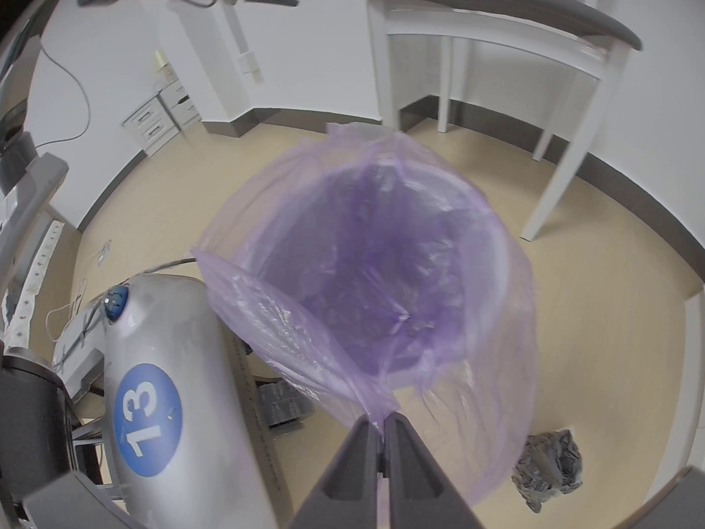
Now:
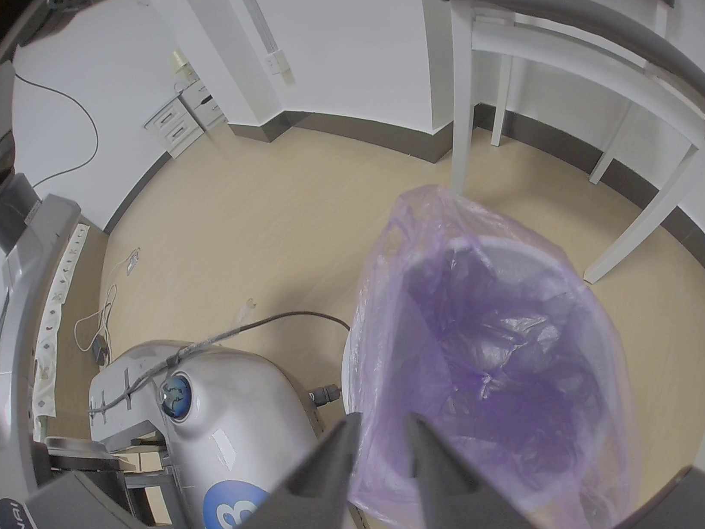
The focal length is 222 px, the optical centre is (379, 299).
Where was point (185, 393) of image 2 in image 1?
[124, 298]
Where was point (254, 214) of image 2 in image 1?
[218, 200]
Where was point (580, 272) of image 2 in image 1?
[515, 229]
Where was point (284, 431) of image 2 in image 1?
[193, 324]
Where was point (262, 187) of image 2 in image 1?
[228, 176]
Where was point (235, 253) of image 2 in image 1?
[198, 234]
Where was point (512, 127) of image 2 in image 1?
[461, 117]
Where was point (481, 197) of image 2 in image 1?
hidden
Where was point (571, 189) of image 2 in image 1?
[513, 165]
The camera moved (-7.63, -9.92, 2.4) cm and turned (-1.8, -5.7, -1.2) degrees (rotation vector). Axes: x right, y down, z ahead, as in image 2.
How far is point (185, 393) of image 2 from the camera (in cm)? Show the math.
In image 1: (124, 298)
Lens distortion: too large to triangulate
Depth by eye ≈ 15.9 cm
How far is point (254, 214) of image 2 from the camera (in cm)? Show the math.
In image 1: (218, 200)
Lens distortion: too large to triangulate
Depth by eye ≈ 65.0 cm
